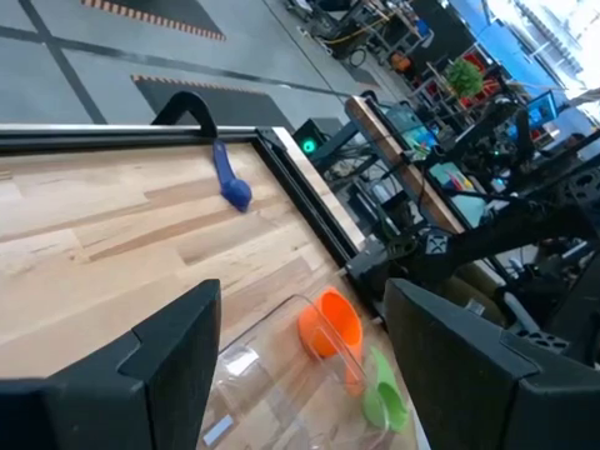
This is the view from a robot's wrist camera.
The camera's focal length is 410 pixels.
Comparing pixel 480,389 and pixel 123,25, the smaller distance from the camera belongs to pixel 480,389.
The picture puts pixel 410,161 at a depth of 69 in.
The estimated depth of pixel 13,325 from the camera is 12 in.
Weighing pixel 219,36 against pixel 390,295 for camera distance, the nearer is pixel 390,295.
